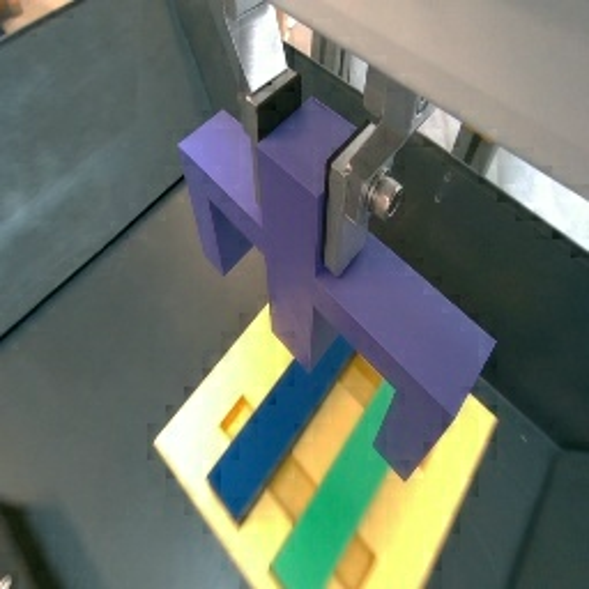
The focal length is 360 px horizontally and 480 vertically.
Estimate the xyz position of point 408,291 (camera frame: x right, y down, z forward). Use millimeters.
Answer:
(50, -1, 148)

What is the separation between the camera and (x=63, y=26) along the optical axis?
45.2 cm

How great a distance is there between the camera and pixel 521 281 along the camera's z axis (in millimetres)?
336

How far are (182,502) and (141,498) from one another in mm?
42

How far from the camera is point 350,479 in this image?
29.3 centimetres

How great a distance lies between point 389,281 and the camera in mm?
150

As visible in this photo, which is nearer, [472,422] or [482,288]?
[472,422]

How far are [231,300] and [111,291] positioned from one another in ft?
0.508

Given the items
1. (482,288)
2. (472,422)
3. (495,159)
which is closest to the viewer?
(472,422)

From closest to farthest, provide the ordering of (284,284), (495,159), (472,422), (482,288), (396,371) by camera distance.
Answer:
(396,371) → (284,284) → (472,422) → (482,288) → (495,159)

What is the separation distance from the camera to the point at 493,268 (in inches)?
13.85

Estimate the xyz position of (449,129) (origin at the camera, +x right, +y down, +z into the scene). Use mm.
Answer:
(196, -149, 432)

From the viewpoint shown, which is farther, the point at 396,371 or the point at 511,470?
the point at 511,470

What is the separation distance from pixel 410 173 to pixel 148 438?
13.81 inches

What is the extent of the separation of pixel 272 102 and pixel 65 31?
0.467m

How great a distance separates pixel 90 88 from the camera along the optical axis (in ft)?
1.543

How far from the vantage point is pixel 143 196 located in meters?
0.506

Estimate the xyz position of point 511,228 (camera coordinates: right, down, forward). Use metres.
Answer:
(0.203, -0.044, 0.322)

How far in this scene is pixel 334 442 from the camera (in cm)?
33.1

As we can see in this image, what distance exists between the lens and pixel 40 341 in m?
0.427

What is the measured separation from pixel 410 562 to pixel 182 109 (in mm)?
514

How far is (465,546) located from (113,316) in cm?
43.4

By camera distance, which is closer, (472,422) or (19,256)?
(472,422)
